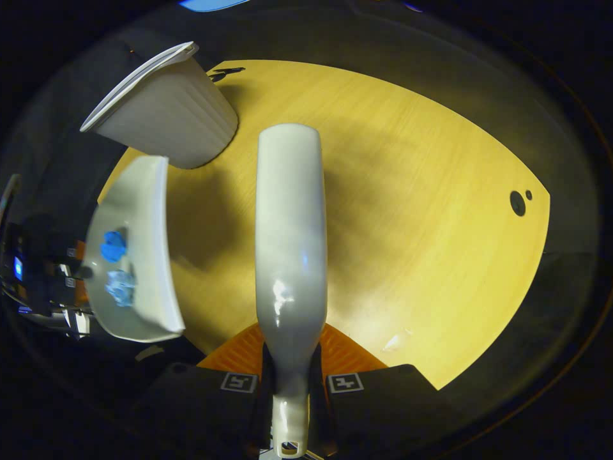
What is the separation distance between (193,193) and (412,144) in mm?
268

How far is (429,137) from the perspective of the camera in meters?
0.18

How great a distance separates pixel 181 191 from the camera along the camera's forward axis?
0.745 feet

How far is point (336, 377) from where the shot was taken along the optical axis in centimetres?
6.3

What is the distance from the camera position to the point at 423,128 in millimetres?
186

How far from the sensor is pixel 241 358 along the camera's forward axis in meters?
0.08

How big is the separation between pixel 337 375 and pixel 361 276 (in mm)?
123

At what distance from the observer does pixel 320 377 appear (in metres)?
0.07

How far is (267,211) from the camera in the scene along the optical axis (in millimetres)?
91

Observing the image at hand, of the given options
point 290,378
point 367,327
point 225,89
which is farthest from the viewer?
point 225,89

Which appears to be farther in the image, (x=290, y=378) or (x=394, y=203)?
(x=394, y=203)

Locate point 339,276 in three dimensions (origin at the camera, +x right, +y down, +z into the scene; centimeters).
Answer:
(3.1, 4.9, 18.3)

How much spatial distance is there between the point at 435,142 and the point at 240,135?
23.8 centimetres

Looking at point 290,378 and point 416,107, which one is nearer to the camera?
point 290,378

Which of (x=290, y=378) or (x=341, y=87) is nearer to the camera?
(x=290, y=378)

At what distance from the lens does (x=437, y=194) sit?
0.578ft

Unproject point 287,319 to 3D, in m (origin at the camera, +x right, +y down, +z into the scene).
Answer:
(-0.008, 0.046, 0.084)

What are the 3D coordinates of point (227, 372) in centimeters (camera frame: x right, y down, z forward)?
(-3.1, 6.8, 6.1)

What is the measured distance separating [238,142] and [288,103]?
9.1 cm

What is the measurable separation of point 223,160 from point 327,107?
150 mm

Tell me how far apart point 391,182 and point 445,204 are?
66 millimetres

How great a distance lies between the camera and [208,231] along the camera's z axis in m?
0.21

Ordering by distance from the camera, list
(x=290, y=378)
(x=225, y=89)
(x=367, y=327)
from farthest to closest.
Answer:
1. (x=225, y=89)
2. (x=367, y=327)
3. (x=290, y=378)
